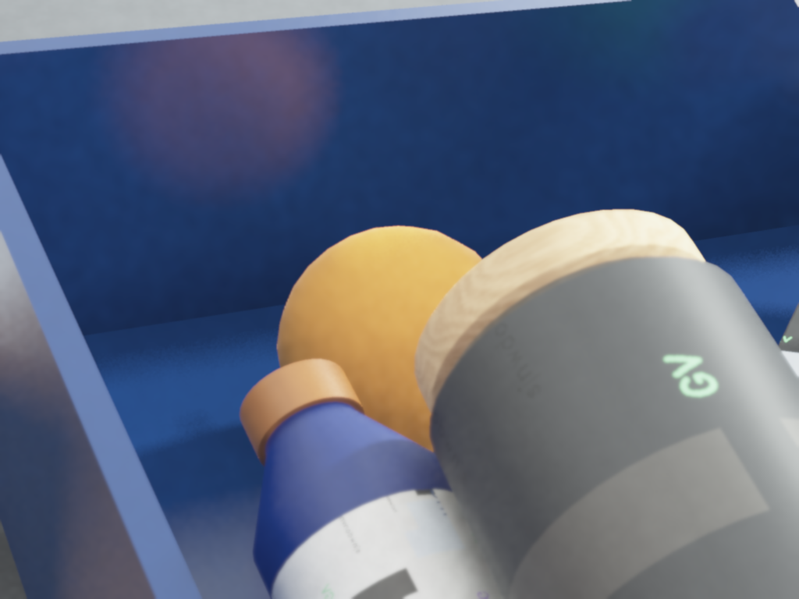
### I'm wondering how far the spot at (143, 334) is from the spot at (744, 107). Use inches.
10.4

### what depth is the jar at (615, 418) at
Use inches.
13.0

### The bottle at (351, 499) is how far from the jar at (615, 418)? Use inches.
3.1

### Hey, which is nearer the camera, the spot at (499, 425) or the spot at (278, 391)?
spot at (499, 425)

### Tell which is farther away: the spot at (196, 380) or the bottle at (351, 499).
spot at (196, 380)

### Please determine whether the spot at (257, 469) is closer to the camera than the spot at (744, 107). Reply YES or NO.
YES.

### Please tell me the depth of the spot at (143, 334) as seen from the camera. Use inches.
23.9

